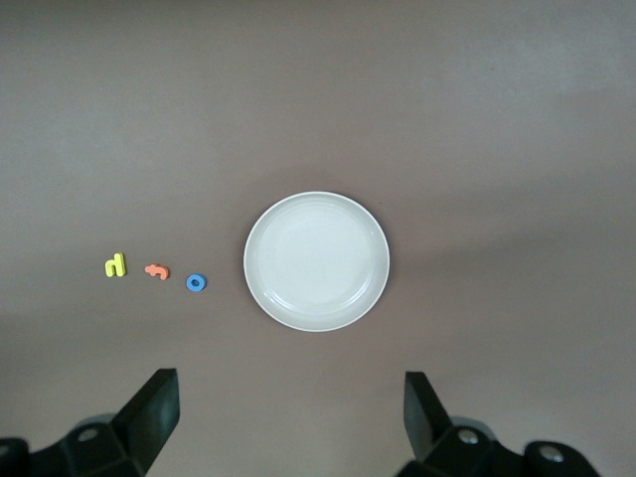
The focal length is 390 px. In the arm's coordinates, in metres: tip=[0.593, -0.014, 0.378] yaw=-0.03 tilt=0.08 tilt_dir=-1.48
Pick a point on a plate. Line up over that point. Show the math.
Plate: pixel (316, 248)
Going straight down, the gripper lands at: (307, 230)
Gap right in the picture ≈ 0.012 m
Gap up in the picture ≈ -0.026 m
Picture right, in the arm's axes = (cos(yaw), sin(yaw)) = (cos(-0.03), sin(-0.03)) = (1.000, -0.030)
Picture up, in the arm's axes = (-sin(yaw), cos(yaw)) = (0.030, 1.000)
Move = gap right × picture right + gap up × picture up = 0.012 × (1.000, -0.030) + (-0.026) × (0.030, 1.000) = (0.011, -0.026) m
New position = tip + move = (0.593, -0.014) + (0.011, -0.026) = (0.604, -0.040) m
Distance to move = √(0.011² + (-0.026)²) = 0.028 m
Lined up to begin with (within 0.02 m)? 0.028 ≥ 0.02, so no
